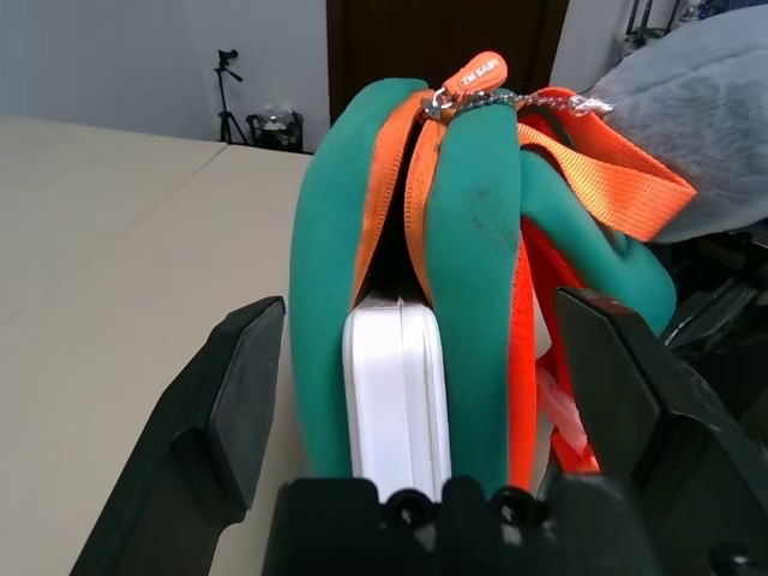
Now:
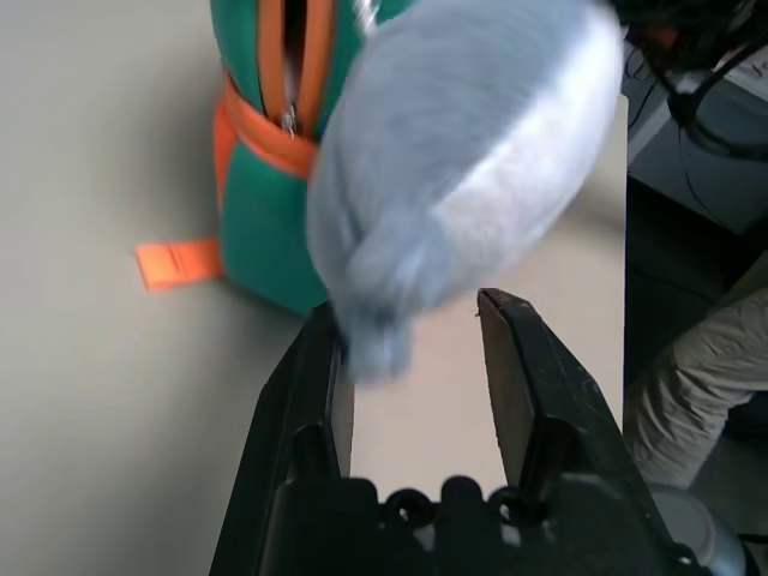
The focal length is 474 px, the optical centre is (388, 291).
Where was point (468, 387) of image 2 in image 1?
out of view
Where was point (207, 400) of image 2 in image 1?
out of view
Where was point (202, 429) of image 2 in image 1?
out of view
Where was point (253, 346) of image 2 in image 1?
out of view
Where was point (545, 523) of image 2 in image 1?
on the gripper
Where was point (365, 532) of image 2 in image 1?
on the gripper
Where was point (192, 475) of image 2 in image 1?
out of view
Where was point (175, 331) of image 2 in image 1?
out of view
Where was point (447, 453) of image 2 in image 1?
out of view
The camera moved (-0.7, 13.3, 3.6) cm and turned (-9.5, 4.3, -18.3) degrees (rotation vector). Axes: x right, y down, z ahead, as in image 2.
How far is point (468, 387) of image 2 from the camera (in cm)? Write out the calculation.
In image 1: out of view, so can't triangulate
Depth ≈ 24.6 cm
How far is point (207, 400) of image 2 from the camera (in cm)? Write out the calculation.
In image 1: out of view, so can't triangulate
Depth ≈ 19.6 cm
